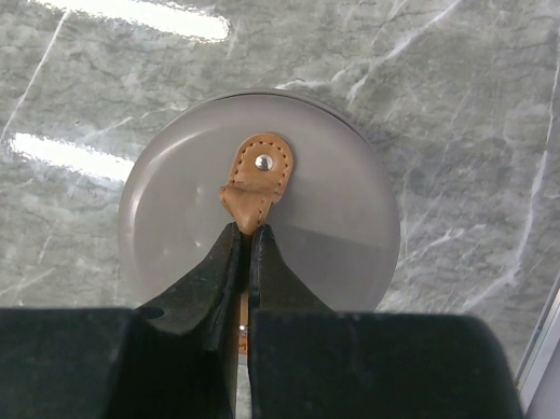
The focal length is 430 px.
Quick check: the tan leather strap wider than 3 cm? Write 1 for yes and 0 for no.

0

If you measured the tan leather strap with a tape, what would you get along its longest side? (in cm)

3.2

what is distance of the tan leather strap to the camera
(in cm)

14.1

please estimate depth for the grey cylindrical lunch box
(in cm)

14.9

